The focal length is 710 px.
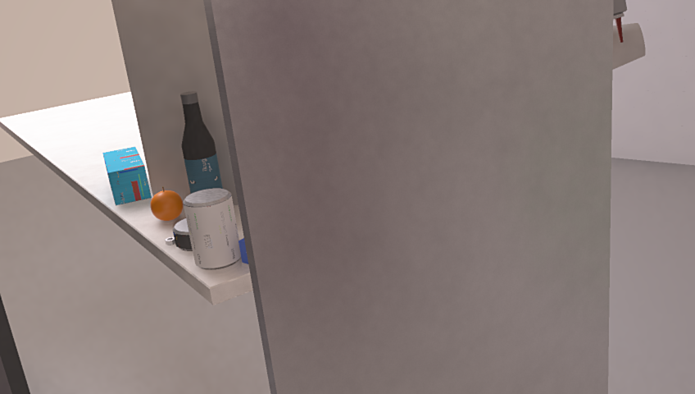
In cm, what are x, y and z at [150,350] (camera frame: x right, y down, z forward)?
(-67.5, 52.6, 242.3)

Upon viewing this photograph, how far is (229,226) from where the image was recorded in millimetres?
1082

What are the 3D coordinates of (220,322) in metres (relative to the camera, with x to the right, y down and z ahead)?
(-0.460, 0.454, 2.556)

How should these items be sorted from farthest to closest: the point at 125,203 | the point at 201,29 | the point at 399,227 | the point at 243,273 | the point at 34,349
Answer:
the point at 34,349 → the point at 125,203 → the point at 201,29 → the point at 243,273 → the point at 399,227

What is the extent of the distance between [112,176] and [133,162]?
6.7 cm

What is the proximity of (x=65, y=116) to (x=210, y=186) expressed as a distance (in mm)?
1399

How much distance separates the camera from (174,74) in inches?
51.34

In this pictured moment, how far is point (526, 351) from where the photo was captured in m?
1.156

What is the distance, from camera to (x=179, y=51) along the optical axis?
4.219 feet

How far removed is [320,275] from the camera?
34.92 inches

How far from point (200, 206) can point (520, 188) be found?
18.90 inches

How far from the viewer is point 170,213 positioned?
1.304m

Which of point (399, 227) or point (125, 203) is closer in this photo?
point (399, 227)

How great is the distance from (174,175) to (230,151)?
0.614 m

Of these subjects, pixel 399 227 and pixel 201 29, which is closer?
pixel 399 227

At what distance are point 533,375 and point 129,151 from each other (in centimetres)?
97.7

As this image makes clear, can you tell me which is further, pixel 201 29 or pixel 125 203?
pixel 125 203

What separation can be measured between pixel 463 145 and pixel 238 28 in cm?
37.0

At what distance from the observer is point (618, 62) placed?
4.396 ft

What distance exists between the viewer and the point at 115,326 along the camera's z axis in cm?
262.2

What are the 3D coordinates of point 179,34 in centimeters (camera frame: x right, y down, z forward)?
(-30.2, -29.3, 127.4)

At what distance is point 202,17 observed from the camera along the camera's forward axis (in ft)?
4.112

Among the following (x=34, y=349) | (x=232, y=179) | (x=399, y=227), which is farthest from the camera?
(x=34, y=349)
